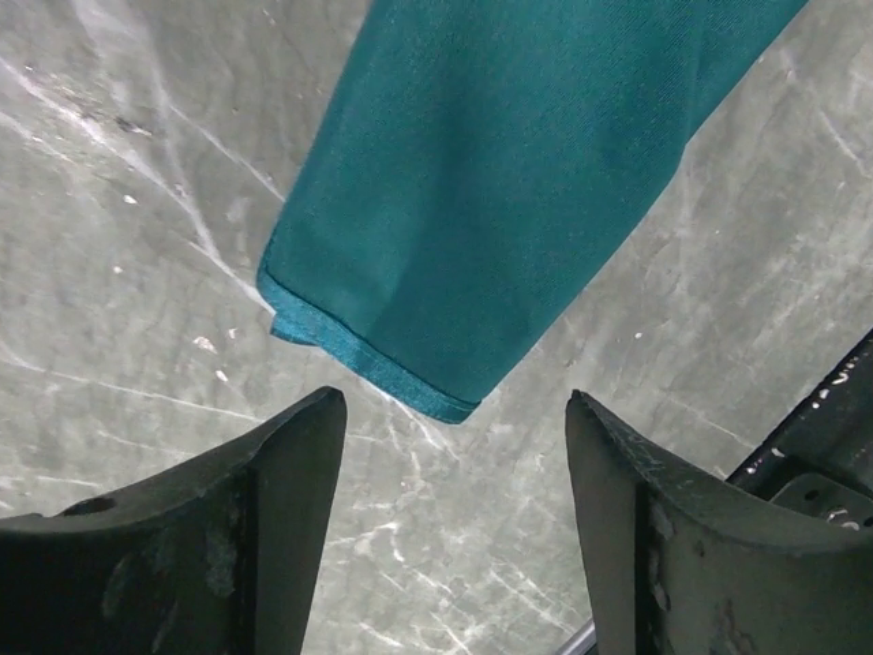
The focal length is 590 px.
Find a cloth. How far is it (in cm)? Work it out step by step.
Pixel: (516, 112)
Edges: (360, 31), (628, 234)
Apparent size = √((628 - 360)² + (234 - 31)²) = 336 px
Actual size ≈ 8.8 cm
Depth = focal length × actual size / apparent size = 590 × 8.8 / 336 = 15.5 cm
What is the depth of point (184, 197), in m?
0.167
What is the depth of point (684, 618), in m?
0.065
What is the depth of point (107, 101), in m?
0.153
